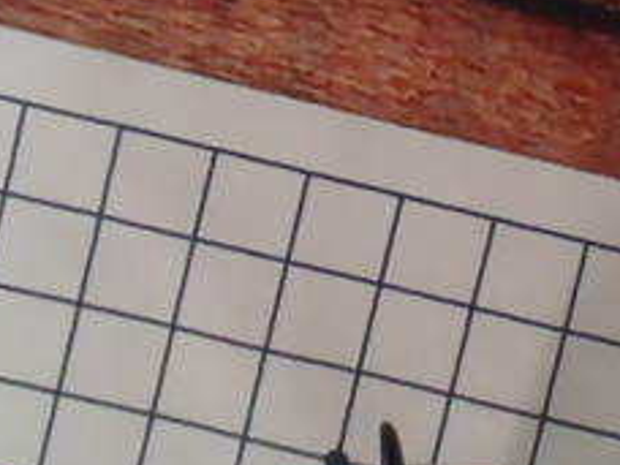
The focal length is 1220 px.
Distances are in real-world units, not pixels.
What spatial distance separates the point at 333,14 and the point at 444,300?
0.076m

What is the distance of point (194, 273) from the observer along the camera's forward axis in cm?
30.8

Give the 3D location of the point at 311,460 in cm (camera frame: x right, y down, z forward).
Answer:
(0.1, 5.7, 31.1)

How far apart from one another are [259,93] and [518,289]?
8.0 centimetres

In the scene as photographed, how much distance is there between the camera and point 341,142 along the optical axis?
0.988 ft

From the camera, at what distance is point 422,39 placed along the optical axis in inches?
11.69

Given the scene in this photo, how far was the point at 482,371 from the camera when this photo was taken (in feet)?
1.000

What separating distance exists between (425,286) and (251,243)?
0.044 metres

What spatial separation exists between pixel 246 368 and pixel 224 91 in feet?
0.226

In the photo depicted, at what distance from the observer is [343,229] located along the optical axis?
0.304 meters

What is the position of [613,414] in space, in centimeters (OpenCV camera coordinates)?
(7.5, 4.5, 30.4)

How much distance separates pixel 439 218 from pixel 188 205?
62 mm

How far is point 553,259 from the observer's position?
30.0 centimetres

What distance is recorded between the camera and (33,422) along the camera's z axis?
1.036ft

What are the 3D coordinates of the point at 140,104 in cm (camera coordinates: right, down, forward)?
(-4.1, -3.1, 30.4)

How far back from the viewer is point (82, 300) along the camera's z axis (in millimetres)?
311

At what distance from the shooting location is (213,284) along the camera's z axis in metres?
0.308

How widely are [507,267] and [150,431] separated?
9.7cm
